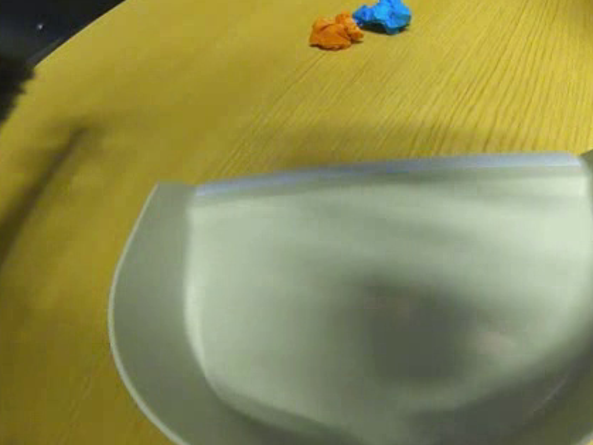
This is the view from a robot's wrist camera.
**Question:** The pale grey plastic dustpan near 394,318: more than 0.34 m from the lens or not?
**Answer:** nope

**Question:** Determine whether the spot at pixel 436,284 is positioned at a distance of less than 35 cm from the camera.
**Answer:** yep

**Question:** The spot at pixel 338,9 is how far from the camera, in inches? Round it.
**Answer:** Close to 14 in.

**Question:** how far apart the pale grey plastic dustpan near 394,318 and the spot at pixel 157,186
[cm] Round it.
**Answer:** It's about 12 cm.

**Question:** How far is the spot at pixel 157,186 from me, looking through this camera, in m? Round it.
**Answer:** 0.20 m or so.

